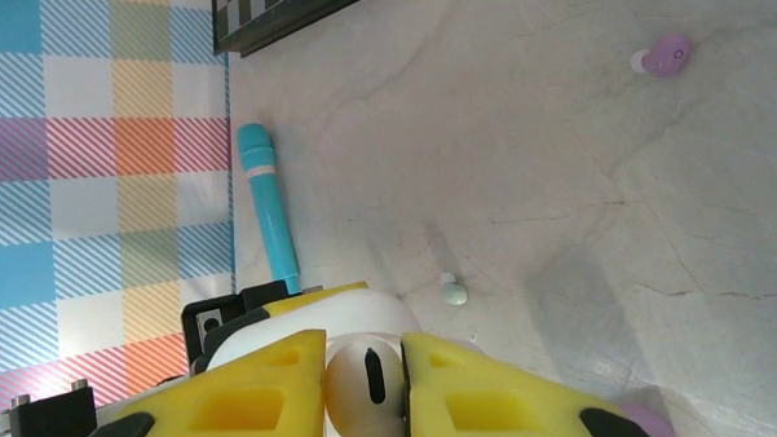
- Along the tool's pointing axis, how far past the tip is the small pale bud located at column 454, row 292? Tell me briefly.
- Around 23.6 cm forward.
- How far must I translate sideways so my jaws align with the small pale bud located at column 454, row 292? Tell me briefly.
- Maybe 7.1 cm right.
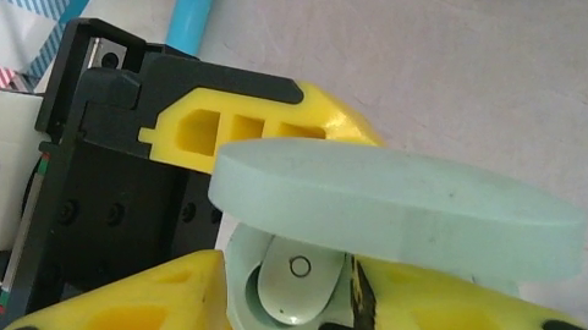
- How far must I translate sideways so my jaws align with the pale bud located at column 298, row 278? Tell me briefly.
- Maybe 0.2 cm right.
